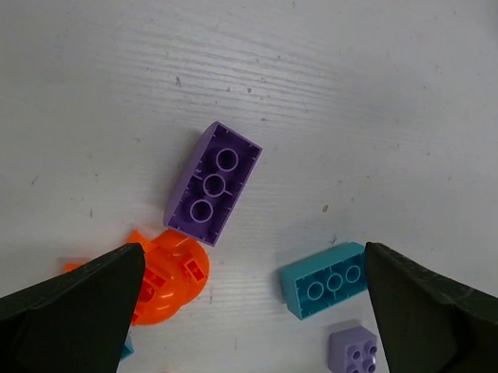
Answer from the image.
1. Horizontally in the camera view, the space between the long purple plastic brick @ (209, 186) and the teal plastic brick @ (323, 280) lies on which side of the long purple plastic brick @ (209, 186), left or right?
right
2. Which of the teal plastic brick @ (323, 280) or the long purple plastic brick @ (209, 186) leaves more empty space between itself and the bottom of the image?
the long purple plastic brick
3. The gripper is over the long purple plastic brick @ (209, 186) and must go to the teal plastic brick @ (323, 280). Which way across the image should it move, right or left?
right
